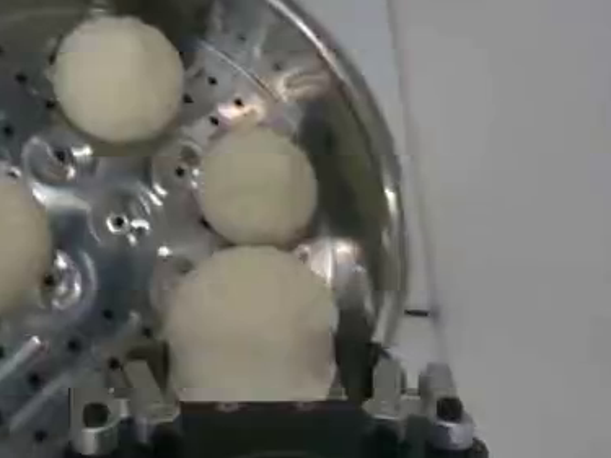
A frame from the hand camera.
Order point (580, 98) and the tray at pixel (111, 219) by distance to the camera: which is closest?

the tray at pixel (111, 219)

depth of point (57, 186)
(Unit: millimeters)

~283 mm

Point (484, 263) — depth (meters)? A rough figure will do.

~0.53 m

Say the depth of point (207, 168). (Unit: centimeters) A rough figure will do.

~31 cm

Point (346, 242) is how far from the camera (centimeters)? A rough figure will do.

~32 cm

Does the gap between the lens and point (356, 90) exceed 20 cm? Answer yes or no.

yes

